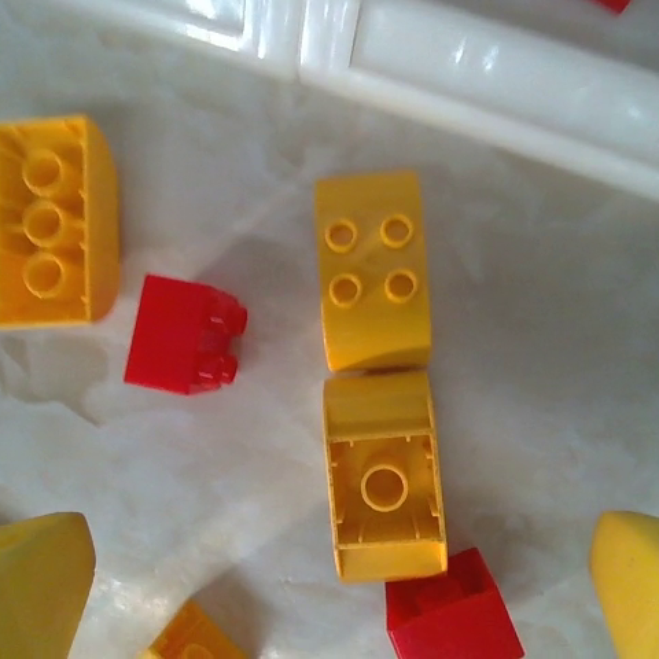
If something struck the white three-part tray located at (651, 102) on its left as seen in the photo, would the white three-part tray located at (651, 102) move toward the edge or the middle of the frame?
[A] the edge
[B] the middle
A
Suppose the white three-part tray located at (651, 102) gets bumped leftward in the photo. Does that move it toward the centre?
[A] yes
[B] no
A
